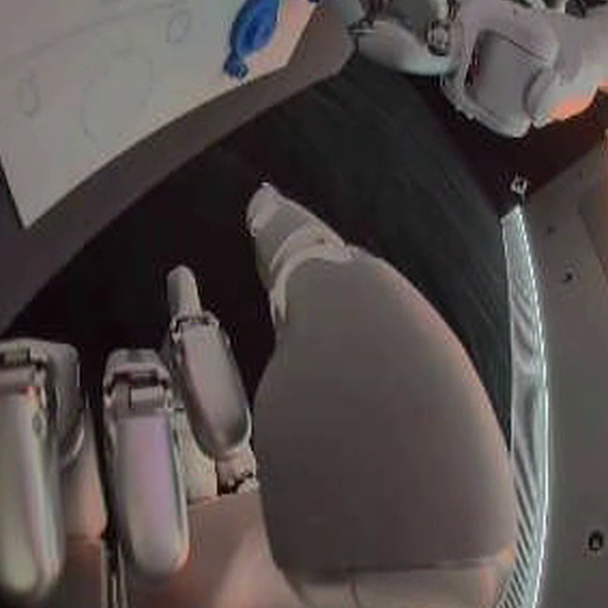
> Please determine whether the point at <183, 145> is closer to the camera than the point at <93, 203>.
nope
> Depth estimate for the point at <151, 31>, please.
about 14.7 cm
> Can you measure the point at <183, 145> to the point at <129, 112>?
about 13.2 cm
